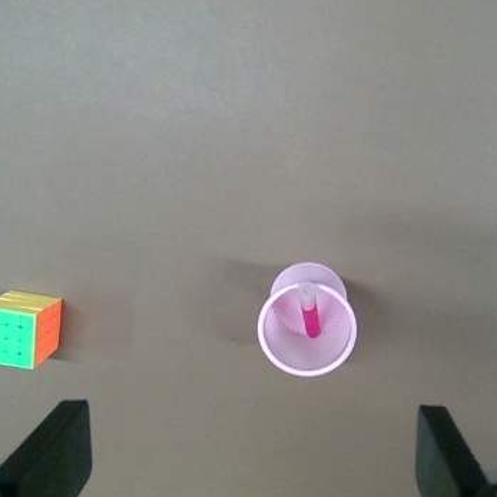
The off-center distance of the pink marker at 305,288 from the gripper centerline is 25 millimetres right.
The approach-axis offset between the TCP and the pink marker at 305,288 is 333 millimetres.
